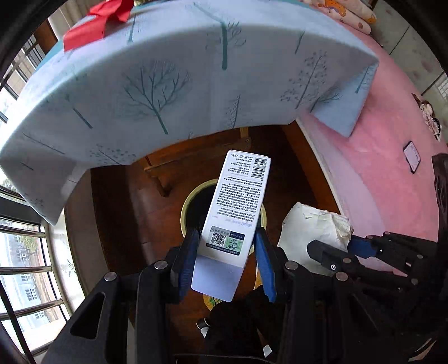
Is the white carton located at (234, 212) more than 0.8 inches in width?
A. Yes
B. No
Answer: A
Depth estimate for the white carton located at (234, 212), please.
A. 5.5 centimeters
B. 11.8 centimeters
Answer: B
